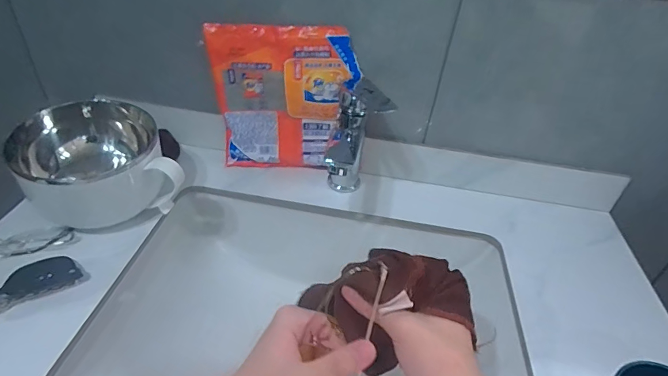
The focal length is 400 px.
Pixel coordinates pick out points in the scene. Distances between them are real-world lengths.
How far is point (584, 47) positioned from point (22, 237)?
704mm

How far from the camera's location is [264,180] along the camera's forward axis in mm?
587

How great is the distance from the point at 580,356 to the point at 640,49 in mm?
367

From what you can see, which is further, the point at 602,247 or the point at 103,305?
the point at 602,247

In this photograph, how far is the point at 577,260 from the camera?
524 mm

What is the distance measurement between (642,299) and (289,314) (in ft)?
1.424

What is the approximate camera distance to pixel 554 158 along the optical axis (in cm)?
58.0

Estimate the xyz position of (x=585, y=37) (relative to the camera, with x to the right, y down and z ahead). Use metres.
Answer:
(0.302, -0.181, 0.484)

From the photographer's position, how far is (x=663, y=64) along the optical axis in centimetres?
49.3

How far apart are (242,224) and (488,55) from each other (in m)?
0.414

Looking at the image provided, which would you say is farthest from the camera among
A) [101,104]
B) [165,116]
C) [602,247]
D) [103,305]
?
[165,116]

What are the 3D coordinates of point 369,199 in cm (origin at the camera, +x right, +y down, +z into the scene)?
(5.2, 1.7, 58.5)

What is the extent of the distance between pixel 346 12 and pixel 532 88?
26.1 centimetres

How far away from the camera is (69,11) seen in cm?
66.9

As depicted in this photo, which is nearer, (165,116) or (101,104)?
(101,104)

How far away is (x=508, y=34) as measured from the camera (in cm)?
49.5

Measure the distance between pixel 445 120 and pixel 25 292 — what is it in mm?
544

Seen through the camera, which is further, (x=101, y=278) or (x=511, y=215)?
(x=511, y=215)

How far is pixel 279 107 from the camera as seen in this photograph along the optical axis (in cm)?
58.1

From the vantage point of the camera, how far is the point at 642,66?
49.7 centimetres

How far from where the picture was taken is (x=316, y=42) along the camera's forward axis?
1.715ft

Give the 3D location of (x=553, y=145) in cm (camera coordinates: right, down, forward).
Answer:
(31.0, -6.0, 56.8)

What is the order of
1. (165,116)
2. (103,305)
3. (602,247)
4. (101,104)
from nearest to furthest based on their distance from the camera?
1. (103,305)
2. (101,104)
3. (602,247)
4. (165,116)
